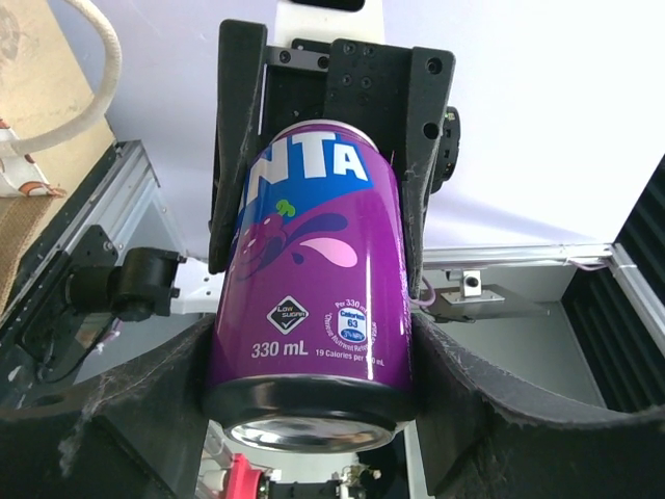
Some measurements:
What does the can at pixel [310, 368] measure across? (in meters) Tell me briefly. Edge to edge, the can at pixel [310, 368] spans 0.058 m.
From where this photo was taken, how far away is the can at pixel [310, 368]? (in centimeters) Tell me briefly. The distance from the camera to the can at pixel [310, 368] is 9.8 cm.
